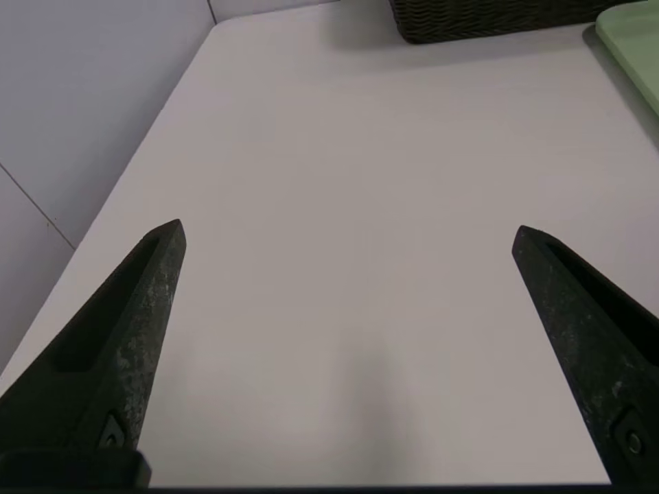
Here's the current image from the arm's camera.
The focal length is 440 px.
Input: How far into the scene is the spot at pixel (157, 317), counting from the camera? Report lengths in cm.
Output: 9.8 centimetres
Input: distance the spot at pixel (427, 22) and the spot at pixel (157, 317)
Report lengths in cm.
Output: 42.6 centimetres
Input: How much distance separates the camera from the spot at pixel (600, 434)? Report lengths in cm.
Output: 8.7 centimetres
Input: Range to the spot at pixel (427, 22)? Report lengths in cm.
Output: 43.0 centimetres
Input: whats closer to the camera the spot at pixel (296, 161) or the spot at pixel (301, 374)
Output: the spot at pixel (301, 374)
Input: Depth estimate for the spot at pixel (39, 123), please. Report lengths in cm.
Output: 33.7 centimetres
Input: Let me check the distance from the spot at pixel (296, 161) to the spot at pixel (39, 123). Report lengths in cm.
Output: 20.2 centimetres
